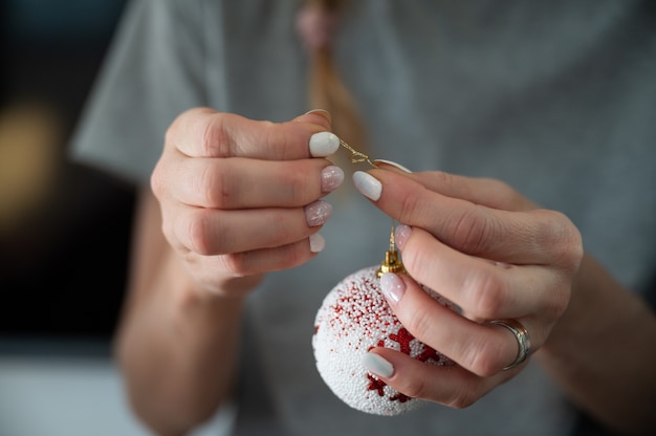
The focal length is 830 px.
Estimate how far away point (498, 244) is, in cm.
32.8
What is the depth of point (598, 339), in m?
0.438
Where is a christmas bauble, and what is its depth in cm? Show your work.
Position in the image: (357, 336)
Endpoints: (347, 277), (384, 414)
Apparent span = √((384 − 347)² + (414 − 277)²) = 142 px
Physical span ≈ 5.8 cm
Depth = focal length × physical span ÷ apparent span = 830 × 5.8 ÷ 142 = 33.9 cm
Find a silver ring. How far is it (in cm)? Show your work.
Position in the image: (520, 340)
Endpoints: (510, 320), (523, 361)
Apparent span = √((523 − 510)² + (361 − 320)²) = 43 px
Physical span ≈ 1.7 cm
Depth = focal length × physical span ÷ apparent span = 830 × 1.7 ÷ 43 = 32.8 cm
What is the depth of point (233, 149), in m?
0.336
